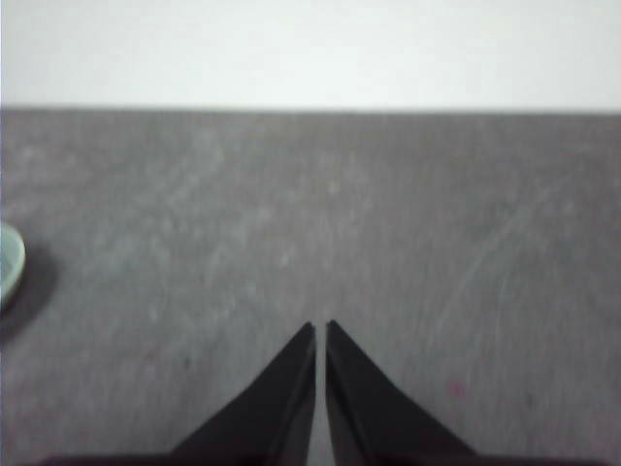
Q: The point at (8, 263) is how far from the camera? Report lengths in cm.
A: 33.9
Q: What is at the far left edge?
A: A pale green rounded object, partly visible
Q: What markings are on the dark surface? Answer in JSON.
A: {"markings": "small pale specks"}
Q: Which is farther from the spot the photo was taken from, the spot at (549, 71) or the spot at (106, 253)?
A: spot at (549, 71)
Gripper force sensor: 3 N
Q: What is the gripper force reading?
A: 3 N
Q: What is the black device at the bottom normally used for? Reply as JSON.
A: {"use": "gripping objects"}
